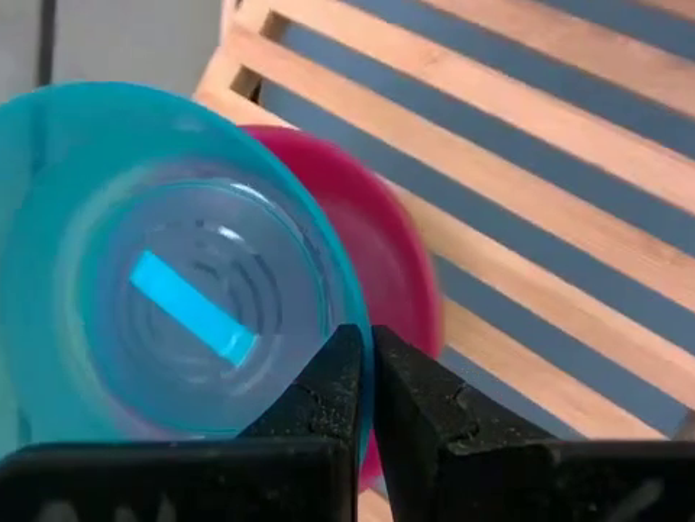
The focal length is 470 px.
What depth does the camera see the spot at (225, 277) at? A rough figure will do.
About 14 cm from the camera.
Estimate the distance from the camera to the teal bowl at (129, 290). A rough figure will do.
It's about 15 cm away.
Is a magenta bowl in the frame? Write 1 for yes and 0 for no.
1
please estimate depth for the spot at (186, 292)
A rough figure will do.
It's 14 cm away.
